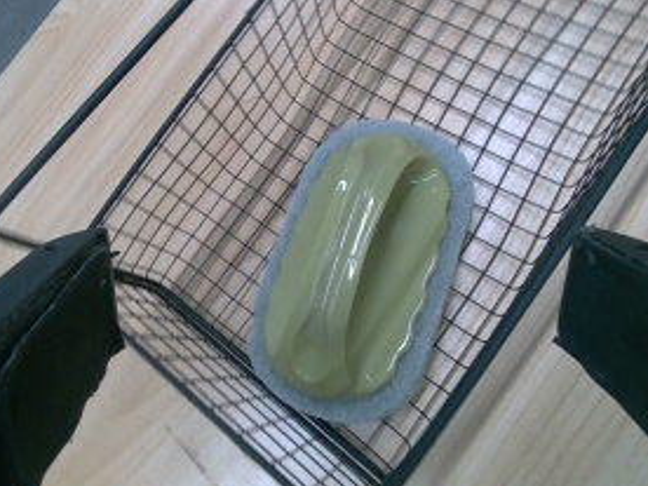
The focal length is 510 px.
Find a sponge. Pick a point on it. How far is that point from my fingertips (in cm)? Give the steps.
Where the fingertips would meet: at (325, 254), depth ≈ 11.4 cm
Sponge: at (360, 271), depth ≈ 19.2 cm
Ahead = object depth - fingertip depth = 19.2 - 11.4 = 7.8 cm
Right of the fingertips ≈ 2.0 cm
Down from the fingertips ≈ 1.1 cm
Total distance = √(ahead² + right² + down²) = √(7.8² + 2.0² + 1.1²) = 8.1 cm
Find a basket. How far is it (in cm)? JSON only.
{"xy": [517, 43], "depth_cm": 25.2}
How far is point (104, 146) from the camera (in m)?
0.312
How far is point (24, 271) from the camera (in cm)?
7.5
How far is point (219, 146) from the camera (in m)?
0.284
